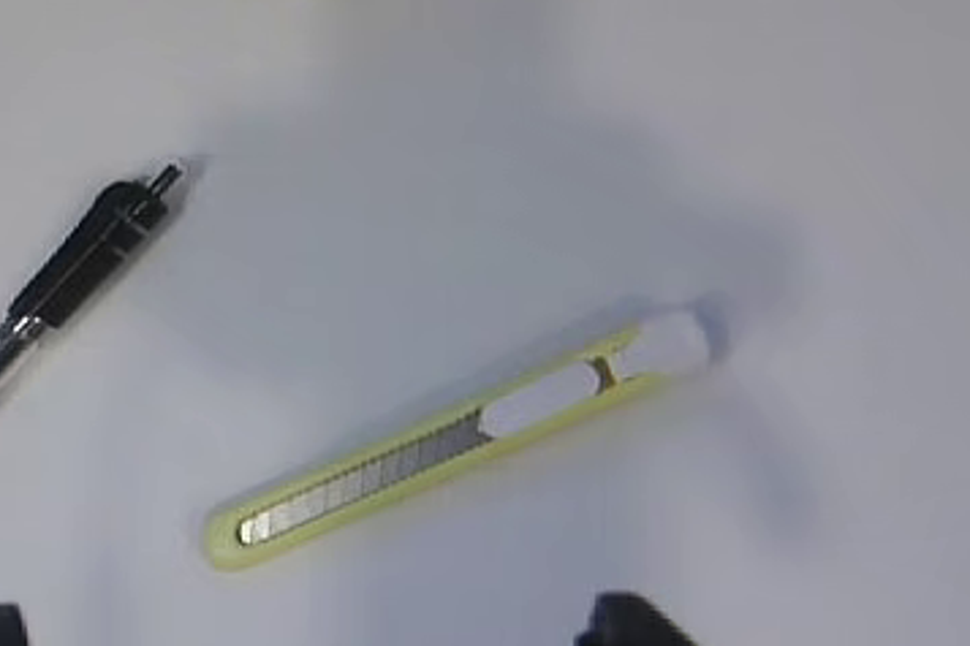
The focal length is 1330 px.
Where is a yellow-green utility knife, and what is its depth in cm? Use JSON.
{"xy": [631, 362], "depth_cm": 29.6}
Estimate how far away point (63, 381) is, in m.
0.344
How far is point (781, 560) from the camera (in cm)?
29.5
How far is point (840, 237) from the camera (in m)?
0.297
